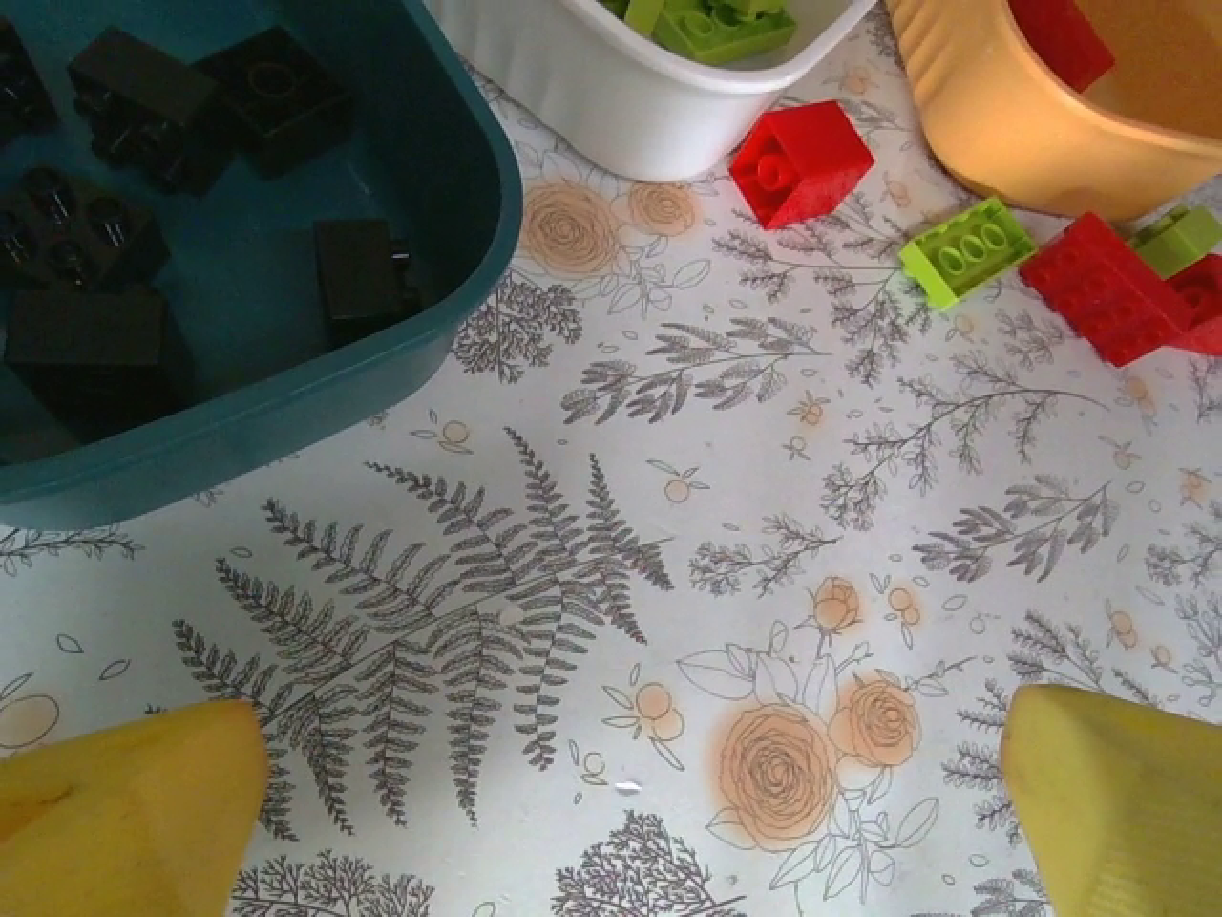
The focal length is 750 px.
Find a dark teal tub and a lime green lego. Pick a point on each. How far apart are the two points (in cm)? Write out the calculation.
Dark teal tub: at (426, 163), depth: about 21.7 cm
Lime green lego: at (951, 258), depth: about 31.1 cm
Offset across the image: about 19.7 cm
Depth offset = 31.1 - 21.7 = 9.4 cm
Total distance = sqrt(offset across the image^2 + depth offset^2) = sqrt(19.7^2 + 9.4^2) = 21.8 cm
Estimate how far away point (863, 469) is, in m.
0.271
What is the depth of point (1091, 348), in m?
0.334
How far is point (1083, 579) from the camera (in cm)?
28.4
